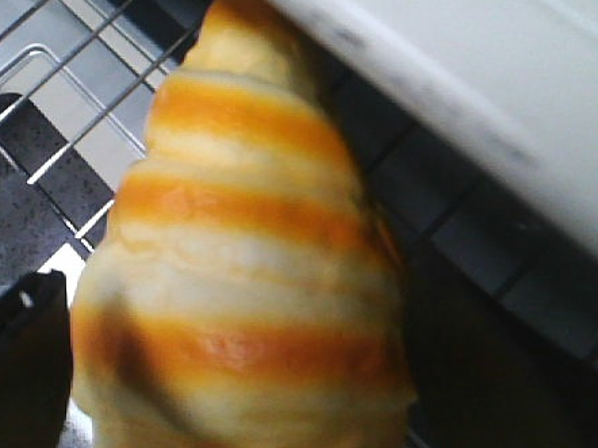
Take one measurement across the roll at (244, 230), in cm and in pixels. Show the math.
Real span: about 6.0 cm
Edge pixels: (107, 230), (386, 230)
Span in the image = 386 - 107 = 279 px
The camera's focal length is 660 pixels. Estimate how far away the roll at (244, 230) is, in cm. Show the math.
Distance from the camera = focal length * real span / span in the image = 660 * 6.0 / 279 = 14.2 cm
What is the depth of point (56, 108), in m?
0.25
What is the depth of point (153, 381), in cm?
12.1
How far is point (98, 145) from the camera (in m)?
0.24
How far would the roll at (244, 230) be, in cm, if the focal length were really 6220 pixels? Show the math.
Distance from the camera = focal length * real span / span in the image = 6220 * 6.0 / 279 = 133.8 cm
